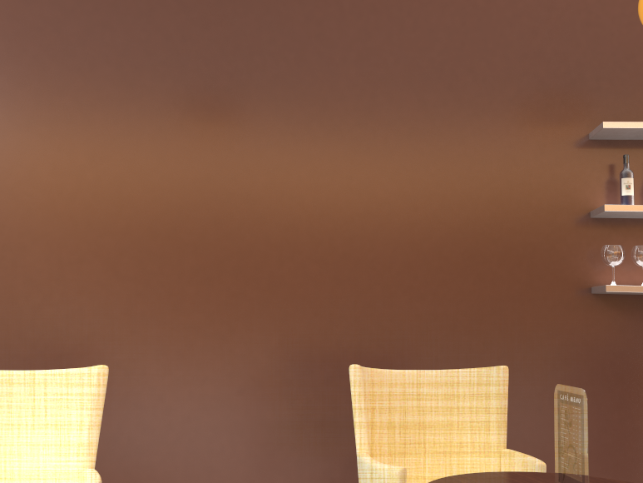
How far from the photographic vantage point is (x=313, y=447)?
3.88 metres

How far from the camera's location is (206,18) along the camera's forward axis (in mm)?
3971

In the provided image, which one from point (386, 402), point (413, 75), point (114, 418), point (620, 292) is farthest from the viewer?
point (413, 75)

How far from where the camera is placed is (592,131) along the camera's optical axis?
4.11 meters

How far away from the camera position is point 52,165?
367 centimetres

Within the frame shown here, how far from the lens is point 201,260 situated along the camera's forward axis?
151 inches

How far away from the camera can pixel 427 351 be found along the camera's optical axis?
13.2 ft

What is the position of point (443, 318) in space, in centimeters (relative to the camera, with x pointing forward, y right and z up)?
(405, 67, -42)

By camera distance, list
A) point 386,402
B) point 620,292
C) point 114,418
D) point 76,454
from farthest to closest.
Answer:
point 620,292
point 114,418
point 386,402
point 76,454

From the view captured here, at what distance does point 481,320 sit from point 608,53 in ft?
5.54

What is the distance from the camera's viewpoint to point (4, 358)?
3.52 meters

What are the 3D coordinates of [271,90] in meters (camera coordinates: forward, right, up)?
(4.02, -0.27, 0.82)

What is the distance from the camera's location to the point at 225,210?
3900mm

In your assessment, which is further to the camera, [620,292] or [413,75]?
[413,75]

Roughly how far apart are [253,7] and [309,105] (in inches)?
24.2

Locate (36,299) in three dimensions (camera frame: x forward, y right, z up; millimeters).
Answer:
(3590, -1393, -282)

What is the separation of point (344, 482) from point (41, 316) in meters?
1.77

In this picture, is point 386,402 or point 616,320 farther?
point 616,320

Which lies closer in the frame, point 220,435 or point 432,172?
point 220,435

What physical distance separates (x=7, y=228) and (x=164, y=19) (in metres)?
1.36

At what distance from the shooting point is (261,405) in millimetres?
3845

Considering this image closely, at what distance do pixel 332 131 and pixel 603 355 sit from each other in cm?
192

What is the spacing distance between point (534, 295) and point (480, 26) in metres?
1.56
